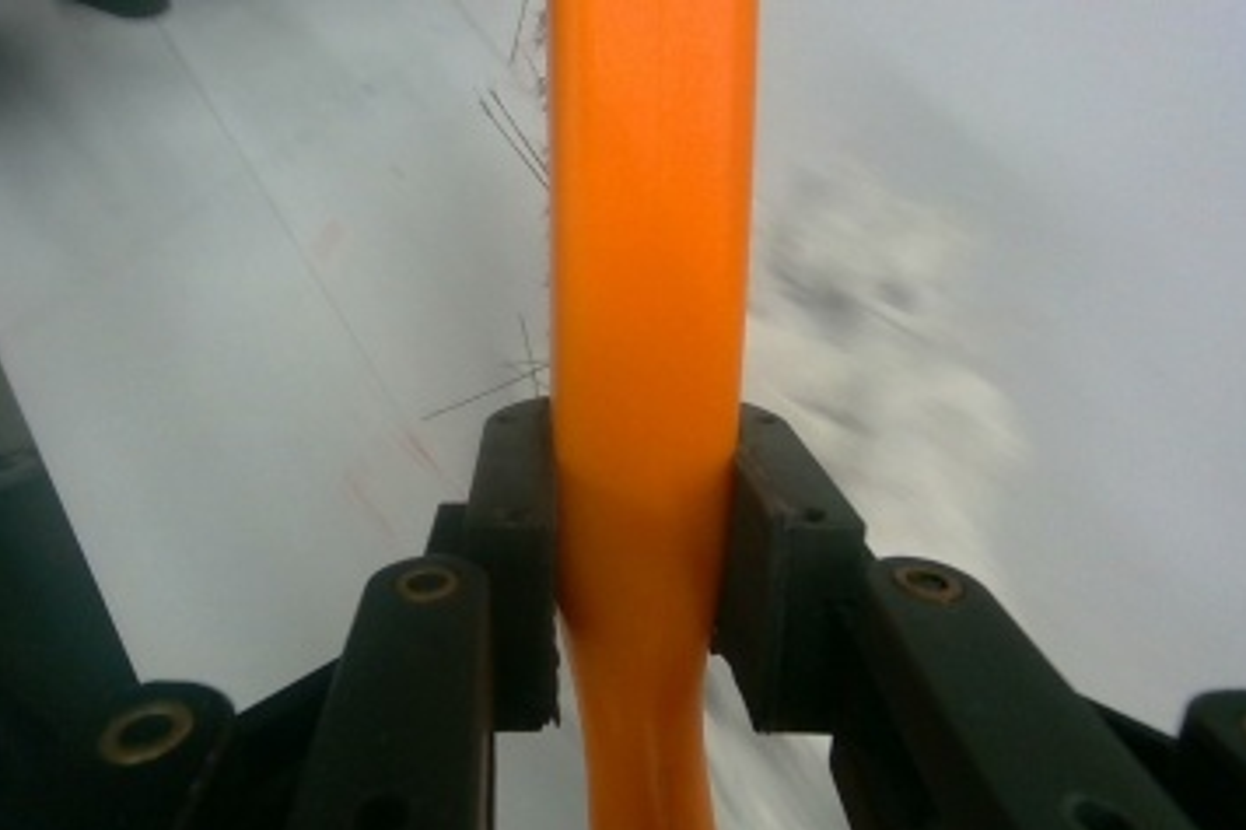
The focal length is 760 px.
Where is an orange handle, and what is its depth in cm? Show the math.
Location: (645, 264)
Opposite edges: (551, 420), (736, 420)
Size in pixels = 736 - 551 = 185 px
Actual size ≈ 2.2 cm
Distance = focal length · actual size / size in pixels = 760 · 2.2 / 185 = 9.0 cm
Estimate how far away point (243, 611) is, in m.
0.223
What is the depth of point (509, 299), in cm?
23.3
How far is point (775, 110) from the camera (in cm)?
23.4
